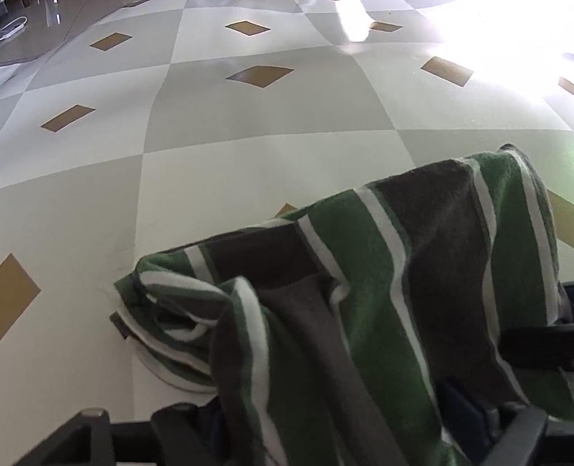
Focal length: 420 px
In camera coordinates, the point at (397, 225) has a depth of 6.1 inches.
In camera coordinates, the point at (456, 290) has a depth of 5.9 inches.
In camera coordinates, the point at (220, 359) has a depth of 4.7 inches.
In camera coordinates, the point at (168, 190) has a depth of 9.6 inches.
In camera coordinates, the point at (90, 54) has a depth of 16.9 inches.
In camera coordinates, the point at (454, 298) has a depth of 5.8 inches.
